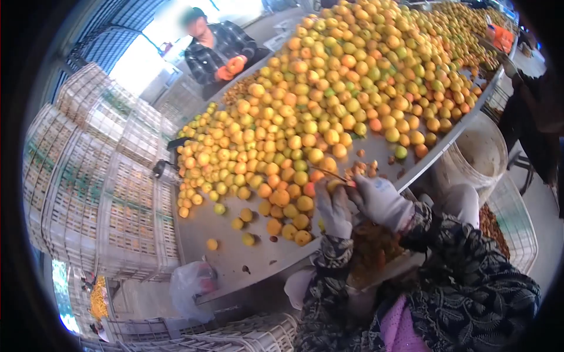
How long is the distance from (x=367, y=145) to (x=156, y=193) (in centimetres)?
92.2

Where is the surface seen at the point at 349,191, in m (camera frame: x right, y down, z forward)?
(0.101, 0.027, 0.335)

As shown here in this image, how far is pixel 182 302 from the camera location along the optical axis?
43.9 centimetres

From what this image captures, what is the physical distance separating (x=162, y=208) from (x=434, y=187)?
133.0 centimetres

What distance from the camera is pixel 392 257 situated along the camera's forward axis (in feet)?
1.967

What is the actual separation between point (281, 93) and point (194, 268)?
697 millimetres

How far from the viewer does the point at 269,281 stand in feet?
2.135

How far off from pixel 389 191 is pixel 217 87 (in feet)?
3.624

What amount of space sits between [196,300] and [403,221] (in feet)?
2.291

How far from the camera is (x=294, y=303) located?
0.363 metres

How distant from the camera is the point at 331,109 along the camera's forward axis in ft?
1.873

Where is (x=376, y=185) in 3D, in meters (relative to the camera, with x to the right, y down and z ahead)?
(0.147, 0.015, 0.307)

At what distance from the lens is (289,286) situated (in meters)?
0.381

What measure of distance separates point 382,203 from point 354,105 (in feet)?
1.214

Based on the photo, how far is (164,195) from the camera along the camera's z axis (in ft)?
2.351

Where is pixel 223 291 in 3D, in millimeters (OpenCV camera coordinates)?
(-231, 360, 454)

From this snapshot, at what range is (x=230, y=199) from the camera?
65.7 cm

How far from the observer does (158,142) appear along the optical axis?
0.859m
